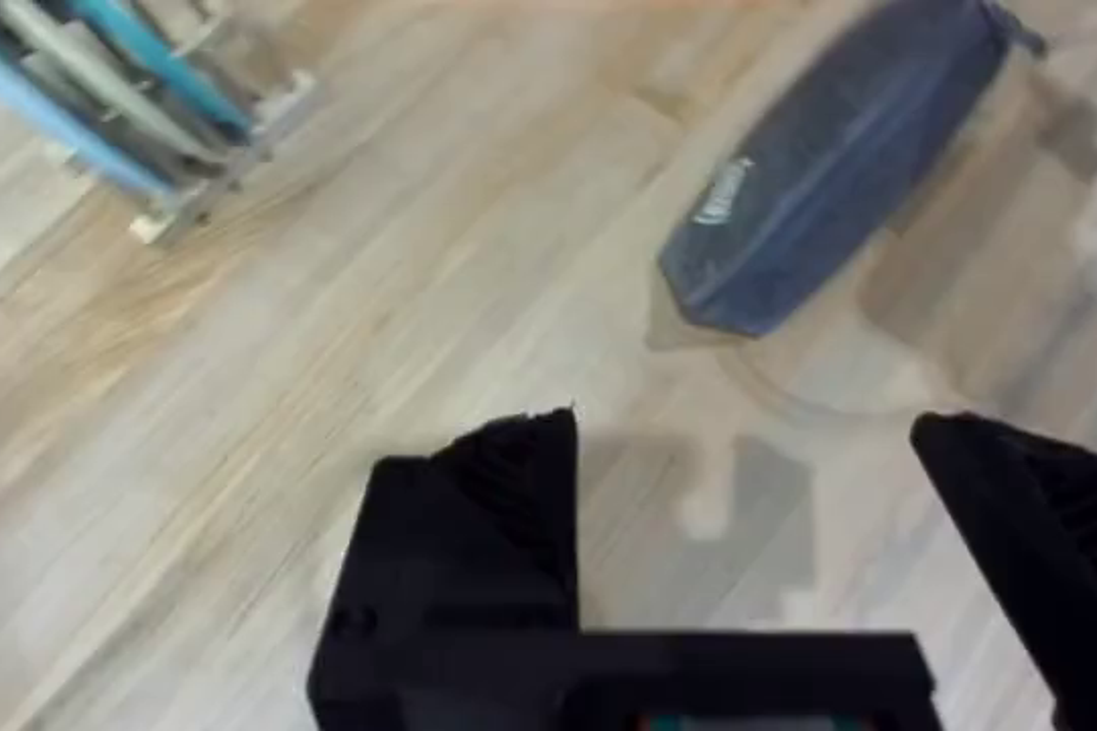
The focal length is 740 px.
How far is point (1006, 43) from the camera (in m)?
0.402
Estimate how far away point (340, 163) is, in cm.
42.2
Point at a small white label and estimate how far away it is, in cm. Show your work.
Position in the image: (718, 210)
Opposite edges: (708, 224), (745, 159)
Span in the image = √((745 − 708)² + (224 − 159)²) = 75 px
True span ≈ 3.9 cm
Depth = focal length × true span ÷ span in the image = 740 × 3.9 ÷ 75 = 38.5 cm
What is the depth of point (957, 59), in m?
0.378
